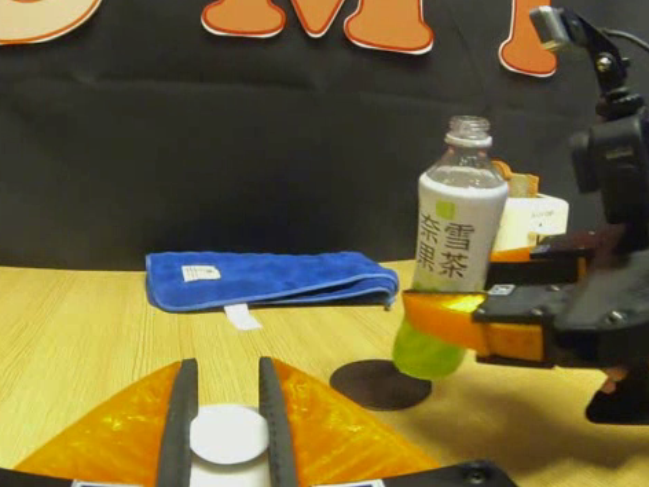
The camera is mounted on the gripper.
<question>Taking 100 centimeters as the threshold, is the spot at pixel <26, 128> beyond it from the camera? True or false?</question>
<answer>False.</answer>
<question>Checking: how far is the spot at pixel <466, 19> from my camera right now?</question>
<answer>About 59.7 centimeters.</answer>
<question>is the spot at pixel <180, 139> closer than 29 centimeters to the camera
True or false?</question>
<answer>False.</answer>
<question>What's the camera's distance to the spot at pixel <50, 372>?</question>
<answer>About 33.4 centimeters.</answer>
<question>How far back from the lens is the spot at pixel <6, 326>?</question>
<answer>About 39.2 centimeters.</answer>
